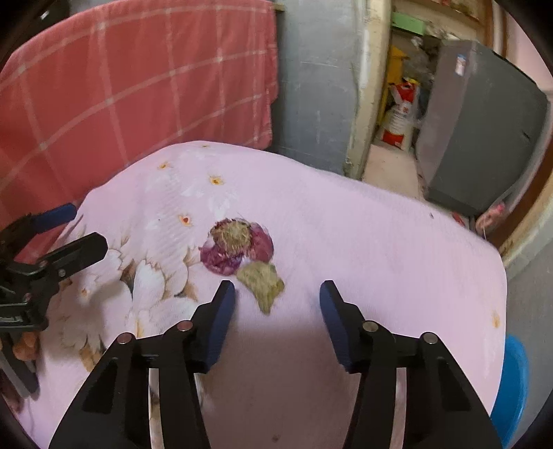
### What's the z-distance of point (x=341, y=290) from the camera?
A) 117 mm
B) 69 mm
A

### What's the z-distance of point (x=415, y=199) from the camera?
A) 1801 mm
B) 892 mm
B

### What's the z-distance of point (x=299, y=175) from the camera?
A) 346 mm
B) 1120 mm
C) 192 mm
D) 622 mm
C

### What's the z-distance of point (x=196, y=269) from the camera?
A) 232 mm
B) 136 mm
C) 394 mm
B

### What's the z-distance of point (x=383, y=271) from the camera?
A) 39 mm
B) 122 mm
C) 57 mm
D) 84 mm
B

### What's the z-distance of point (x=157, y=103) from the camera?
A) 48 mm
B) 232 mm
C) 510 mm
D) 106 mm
B

